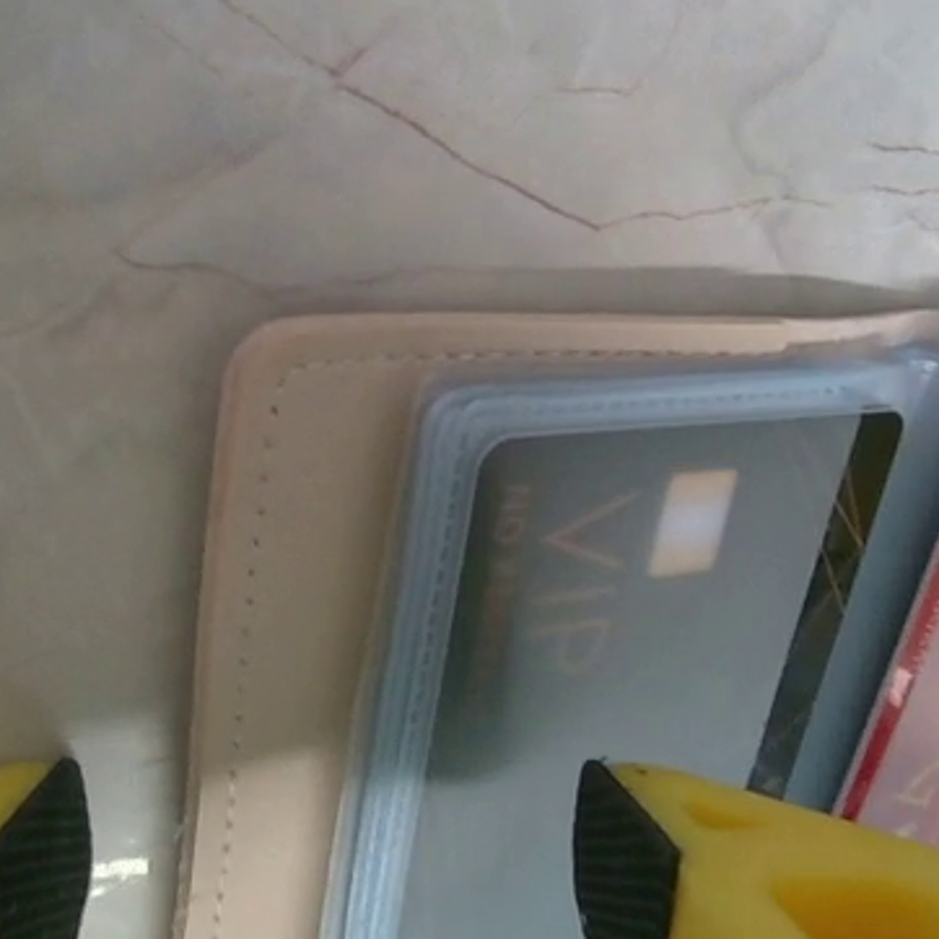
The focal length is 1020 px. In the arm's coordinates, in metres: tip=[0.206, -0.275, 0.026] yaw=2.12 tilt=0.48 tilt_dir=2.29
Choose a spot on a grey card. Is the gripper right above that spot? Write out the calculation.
Grey card: pixel (597, 608)
Going straight down, the gripper lands at: (283, 752)
Offset right in the picture ~ 0.029 m
Offset up in the picture ~ 0.014 m
Picture right, in the arm's axes = (cos(yaw), sin(yaw)) = (cos(2.12), sin(2.12)) = (-0.522, 0.853)
Picture up, in the arm's axes = (-sin(yaw), cos(yaw)) = (-0.853, -0.522)
Move = offset right * picture right + offset up * picture up = 0.029 * (-0.522, 0.853) + 0.014 * (-0.853, -0.522) = (-0.027, 0.017) m
Goal = tip + move = (0.206, -0.275) + (-0.027, 0.017) = (0.179, -0.258) m
Distance to move = sqrt((-0.027)**2 + 0.017**2) = 0.032 m
Lined up (within 0.02 m)? 0.032 >= 0.02, so no
